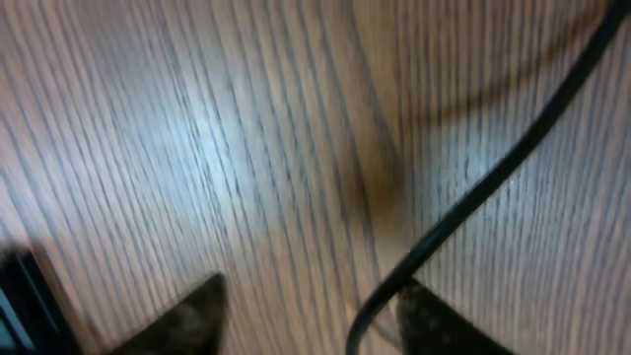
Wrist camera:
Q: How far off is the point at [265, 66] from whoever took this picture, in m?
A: approx. 0.121 meters
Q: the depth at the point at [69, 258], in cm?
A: approx. 17.6 centimeters
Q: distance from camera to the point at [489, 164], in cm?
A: approx. 11.7 centimeters
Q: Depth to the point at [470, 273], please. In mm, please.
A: approx. 133 millimeters
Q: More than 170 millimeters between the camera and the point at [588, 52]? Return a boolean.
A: false
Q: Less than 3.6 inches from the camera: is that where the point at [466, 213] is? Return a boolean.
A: false
